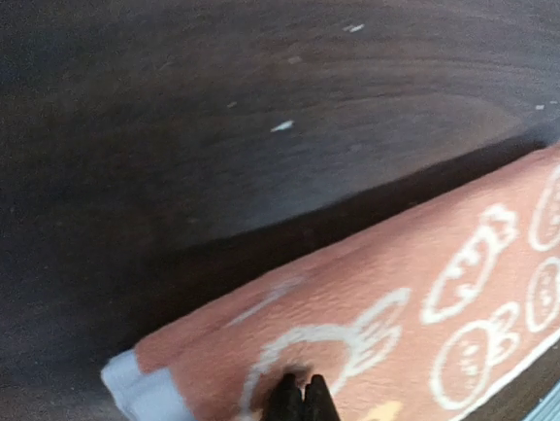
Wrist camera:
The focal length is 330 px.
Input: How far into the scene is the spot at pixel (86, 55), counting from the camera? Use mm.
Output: 81 millimetres.
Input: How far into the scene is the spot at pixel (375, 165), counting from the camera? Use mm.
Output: 114 millimetres.
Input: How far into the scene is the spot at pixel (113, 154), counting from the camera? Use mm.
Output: 89 millimetres.
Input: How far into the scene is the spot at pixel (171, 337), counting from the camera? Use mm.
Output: 87 millimetres.
